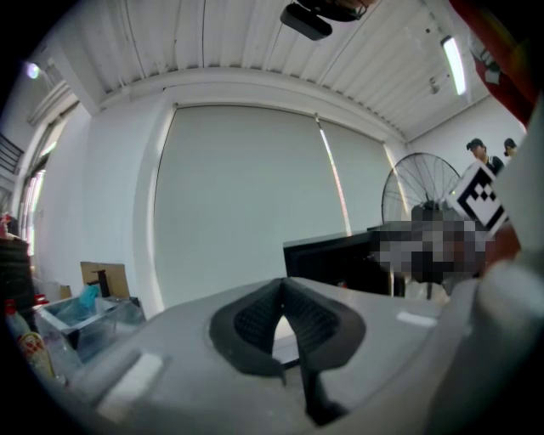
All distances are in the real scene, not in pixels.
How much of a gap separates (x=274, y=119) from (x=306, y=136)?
0.432 m

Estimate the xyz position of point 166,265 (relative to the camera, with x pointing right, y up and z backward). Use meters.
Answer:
(-0.839, -0.390, -0.769)

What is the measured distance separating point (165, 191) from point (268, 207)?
888 millimetres

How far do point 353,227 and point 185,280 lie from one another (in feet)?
5.503

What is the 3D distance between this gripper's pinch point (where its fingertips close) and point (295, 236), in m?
1.008

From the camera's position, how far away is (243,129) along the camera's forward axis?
1154 mm

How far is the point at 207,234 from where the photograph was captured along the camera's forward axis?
0.907 meters

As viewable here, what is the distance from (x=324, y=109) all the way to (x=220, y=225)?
1.979 m

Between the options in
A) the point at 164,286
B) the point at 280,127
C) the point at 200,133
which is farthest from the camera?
the point at 280,127

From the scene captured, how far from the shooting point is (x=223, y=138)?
42.38 inches

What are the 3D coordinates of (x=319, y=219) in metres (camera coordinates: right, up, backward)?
(0.424, -0.046, -1.196)

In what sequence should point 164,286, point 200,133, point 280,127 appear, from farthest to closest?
point 280,127 > point 200,133 > point 164,286

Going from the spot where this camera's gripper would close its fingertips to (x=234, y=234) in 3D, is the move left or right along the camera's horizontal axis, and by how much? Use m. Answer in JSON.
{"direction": "left", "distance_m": 0.328}

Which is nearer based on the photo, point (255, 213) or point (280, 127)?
point (255, 213)

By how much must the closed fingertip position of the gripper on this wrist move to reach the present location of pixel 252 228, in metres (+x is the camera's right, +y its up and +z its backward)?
(-0.188, -0.053, -0.901)

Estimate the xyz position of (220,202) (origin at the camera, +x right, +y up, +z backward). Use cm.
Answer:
(-43.9, 9.9, -97.5)

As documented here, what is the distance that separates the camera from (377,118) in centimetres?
165.5

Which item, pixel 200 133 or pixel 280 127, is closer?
pixel 200 133

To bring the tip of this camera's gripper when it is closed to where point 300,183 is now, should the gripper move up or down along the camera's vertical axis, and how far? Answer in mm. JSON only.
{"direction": "up", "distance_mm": 356}

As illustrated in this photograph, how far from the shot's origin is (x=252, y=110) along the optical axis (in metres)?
1.236

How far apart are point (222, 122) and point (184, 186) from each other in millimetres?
774

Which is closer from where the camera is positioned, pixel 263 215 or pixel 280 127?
pixel 263 215

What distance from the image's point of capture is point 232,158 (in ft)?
3.501

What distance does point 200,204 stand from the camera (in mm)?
927

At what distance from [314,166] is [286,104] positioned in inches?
35.47

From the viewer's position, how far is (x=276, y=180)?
1.146 metres

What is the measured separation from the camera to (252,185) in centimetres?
107.3
